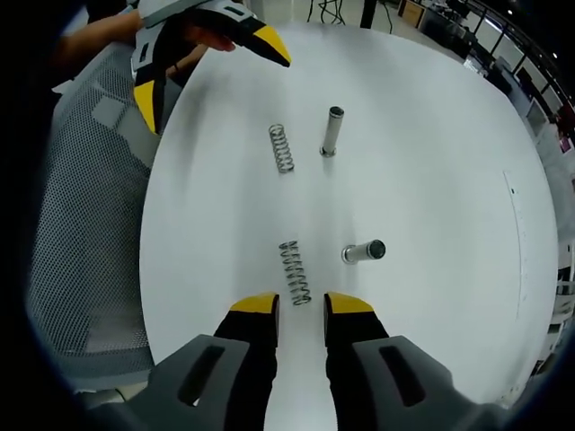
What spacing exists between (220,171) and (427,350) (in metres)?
0.29

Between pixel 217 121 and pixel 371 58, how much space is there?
11.86 inches

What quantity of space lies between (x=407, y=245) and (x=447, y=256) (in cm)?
5.9

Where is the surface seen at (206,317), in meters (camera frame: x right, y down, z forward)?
(-0.079, 0.093, 0.138)

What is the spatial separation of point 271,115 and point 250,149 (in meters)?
0.05

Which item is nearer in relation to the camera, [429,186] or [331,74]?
[429,186]

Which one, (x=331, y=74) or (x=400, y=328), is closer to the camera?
(x=400, y=328)

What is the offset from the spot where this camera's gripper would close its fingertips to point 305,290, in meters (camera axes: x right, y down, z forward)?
(0.004, 0.001, 0.018)

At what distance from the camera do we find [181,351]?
4.7 centimetres

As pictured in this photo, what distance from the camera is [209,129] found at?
196 mm

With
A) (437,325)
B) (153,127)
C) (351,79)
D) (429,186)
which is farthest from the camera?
(351,79)

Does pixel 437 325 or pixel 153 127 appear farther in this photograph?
pixel 437 325

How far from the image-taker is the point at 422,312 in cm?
13.5

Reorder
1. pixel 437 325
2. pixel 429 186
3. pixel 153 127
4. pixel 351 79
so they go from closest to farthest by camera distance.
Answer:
pixel 153 127
pixel 437 325
pixel 429 186
pixel 351 79

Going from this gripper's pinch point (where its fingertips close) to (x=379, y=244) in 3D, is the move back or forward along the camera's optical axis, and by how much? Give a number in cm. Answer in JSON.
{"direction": "back", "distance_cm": 2.7}

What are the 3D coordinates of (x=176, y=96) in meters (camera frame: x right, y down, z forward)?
(-0.200, -0.197, 0.232)

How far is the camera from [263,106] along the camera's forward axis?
0.20 metres

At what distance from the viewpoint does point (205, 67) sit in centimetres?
24.6

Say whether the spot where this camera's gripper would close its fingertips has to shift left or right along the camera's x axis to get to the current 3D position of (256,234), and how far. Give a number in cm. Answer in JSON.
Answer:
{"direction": "left", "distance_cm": 3.6}

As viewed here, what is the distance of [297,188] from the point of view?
0.17 m

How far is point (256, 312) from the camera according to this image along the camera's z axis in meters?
0.08

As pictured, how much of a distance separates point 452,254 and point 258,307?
0.20m

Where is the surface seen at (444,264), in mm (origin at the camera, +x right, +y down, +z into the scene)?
(155, 54, 147)

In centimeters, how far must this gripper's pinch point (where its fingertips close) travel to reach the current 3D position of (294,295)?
2.0

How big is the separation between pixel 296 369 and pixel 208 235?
0.14 m

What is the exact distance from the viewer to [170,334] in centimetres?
13.1

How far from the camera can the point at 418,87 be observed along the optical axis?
227mm
